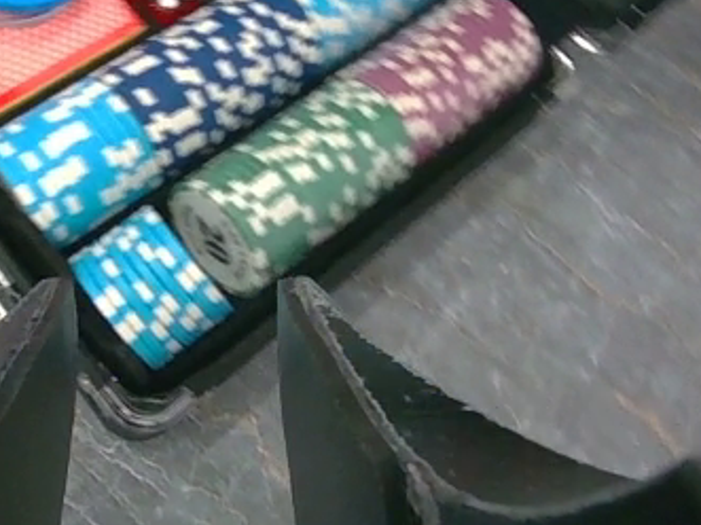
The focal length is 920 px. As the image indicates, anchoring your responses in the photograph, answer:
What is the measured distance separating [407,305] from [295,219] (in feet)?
0.232

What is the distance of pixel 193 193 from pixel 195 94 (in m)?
0.030

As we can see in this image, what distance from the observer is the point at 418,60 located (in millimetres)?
298

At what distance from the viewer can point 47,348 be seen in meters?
0.108

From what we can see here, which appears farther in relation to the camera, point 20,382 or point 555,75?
point 555,75

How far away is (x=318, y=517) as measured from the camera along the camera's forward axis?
0.105 m

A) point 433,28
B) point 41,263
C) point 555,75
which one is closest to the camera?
point 41,263

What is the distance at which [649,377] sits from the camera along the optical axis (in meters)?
0.346

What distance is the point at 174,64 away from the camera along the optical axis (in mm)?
266

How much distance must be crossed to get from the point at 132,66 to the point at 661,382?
21.5 centimetres

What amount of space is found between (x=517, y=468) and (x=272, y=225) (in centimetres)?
18.8

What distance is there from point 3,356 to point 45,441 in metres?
0.011

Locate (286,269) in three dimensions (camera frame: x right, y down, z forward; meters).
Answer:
(-0.019, 0.002, 0.272)

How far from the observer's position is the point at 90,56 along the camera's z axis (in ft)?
0.913

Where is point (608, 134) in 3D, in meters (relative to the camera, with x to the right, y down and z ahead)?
(0.100, -0.051, 0.380)

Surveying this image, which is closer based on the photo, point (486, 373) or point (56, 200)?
point (56, 200)

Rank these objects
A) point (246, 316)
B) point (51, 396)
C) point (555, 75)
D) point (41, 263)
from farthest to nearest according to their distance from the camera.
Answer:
1. point (555, 75)
2. point (246, 316)
3. point (41, 263)
4. point (51, 396)

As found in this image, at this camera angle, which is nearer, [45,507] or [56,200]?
[45,507]

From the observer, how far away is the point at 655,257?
366mm

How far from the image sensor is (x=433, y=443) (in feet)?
0.277

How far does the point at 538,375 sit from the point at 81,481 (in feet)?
0.518

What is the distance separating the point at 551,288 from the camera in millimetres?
344

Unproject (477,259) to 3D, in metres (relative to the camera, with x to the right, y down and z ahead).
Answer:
(0.043, -0.002, 0.337)
